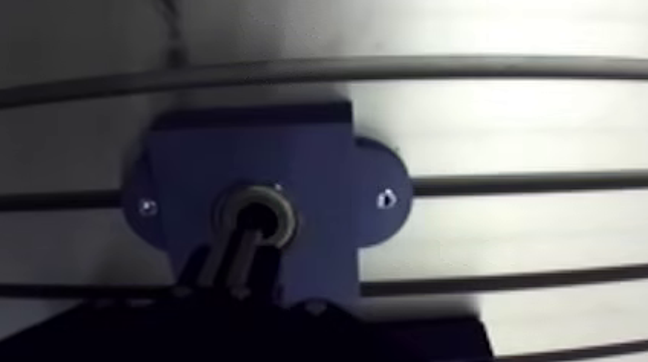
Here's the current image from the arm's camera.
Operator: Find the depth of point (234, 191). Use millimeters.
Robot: 212 mm.
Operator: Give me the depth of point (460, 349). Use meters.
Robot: 0.244 m.
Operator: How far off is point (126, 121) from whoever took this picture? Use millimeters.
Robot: 229 mm.
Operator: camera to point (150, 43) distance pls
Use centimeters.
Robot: 21.4 cm.
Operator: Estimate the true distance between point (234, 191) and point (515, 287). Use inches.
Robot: 5.4 in.
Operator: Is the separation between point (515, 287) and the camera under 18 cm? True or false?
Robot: False.
